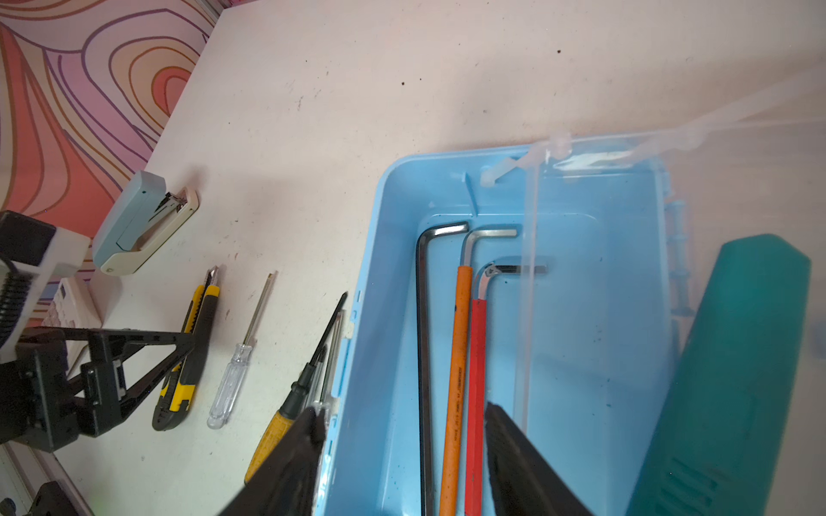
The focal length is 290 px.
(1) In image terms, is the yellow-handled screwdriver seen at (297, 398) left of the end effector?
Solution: yes
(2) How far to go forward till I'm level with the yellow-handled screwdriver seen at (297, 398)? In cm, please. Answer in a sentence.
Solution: I'd say 10.8 centimetres.
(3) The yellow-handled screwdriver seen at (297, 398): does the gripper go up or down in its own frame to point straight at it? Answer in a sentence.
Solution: Move the gripper down.
